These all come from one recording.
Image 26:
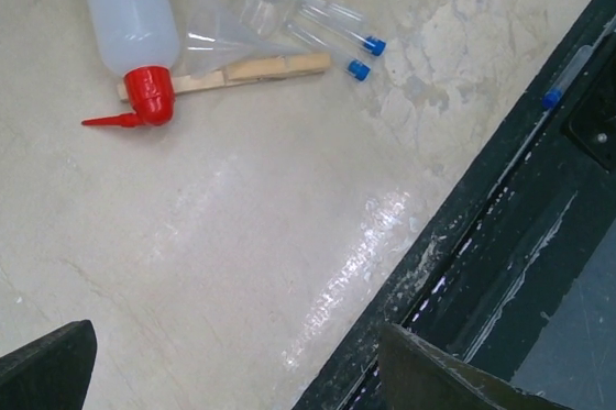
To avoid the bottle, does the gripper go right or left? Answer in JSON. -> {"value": "right"}
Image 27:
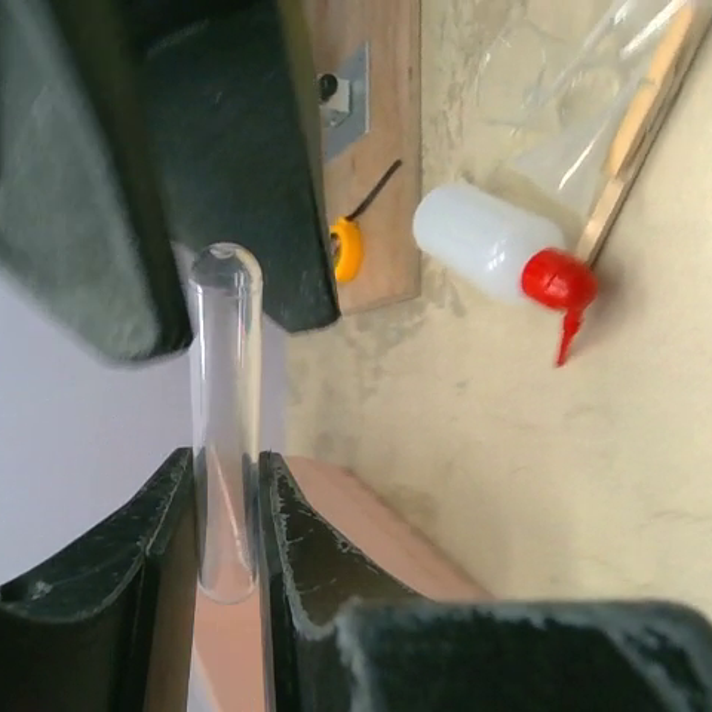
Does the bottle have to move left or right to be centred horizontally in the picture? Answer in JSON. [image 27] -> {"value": "left"}
